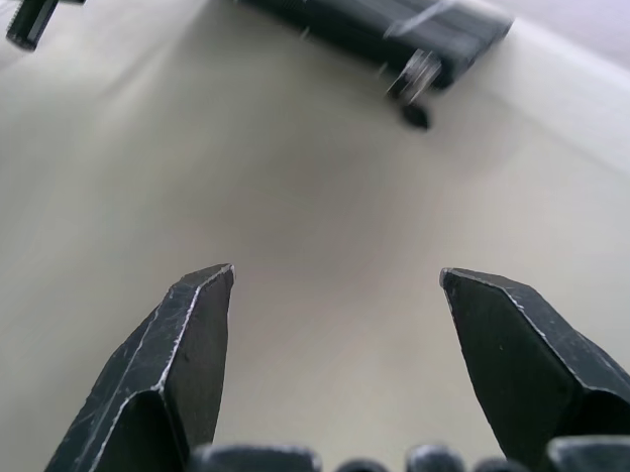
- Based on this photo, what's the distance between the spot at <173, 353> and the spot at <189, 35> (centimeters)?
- 27.1 cm
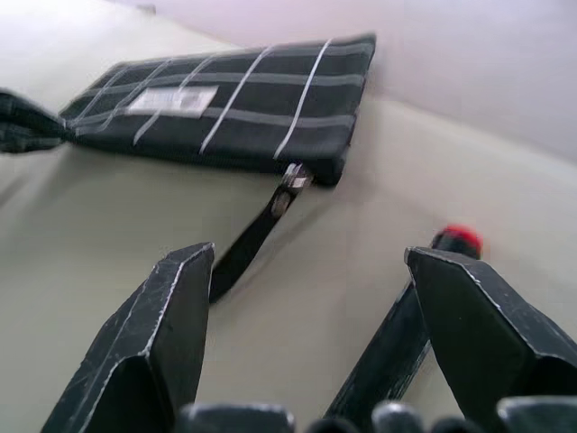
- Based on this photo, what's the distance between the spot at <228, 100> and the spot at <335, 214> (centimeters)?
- 10.3 cm
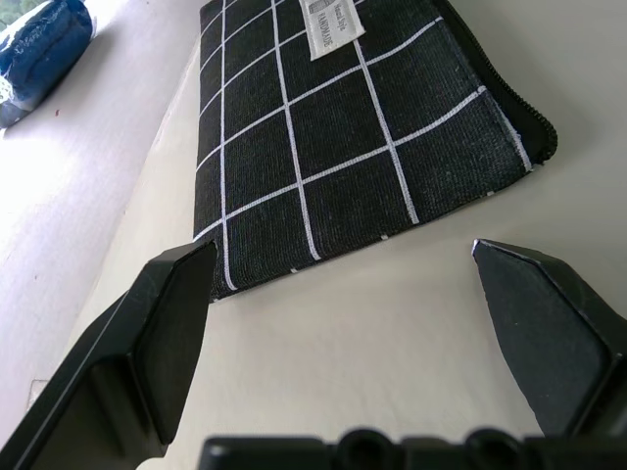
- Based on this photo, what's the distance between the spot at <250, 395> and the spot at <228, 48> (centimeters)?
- 18.0 cm
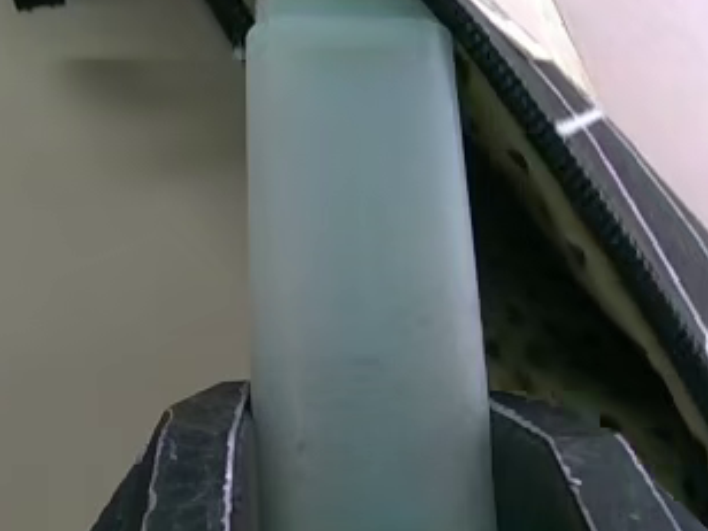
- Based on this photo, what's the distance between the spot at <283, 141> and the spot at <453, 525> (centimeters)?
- 4.3 cm
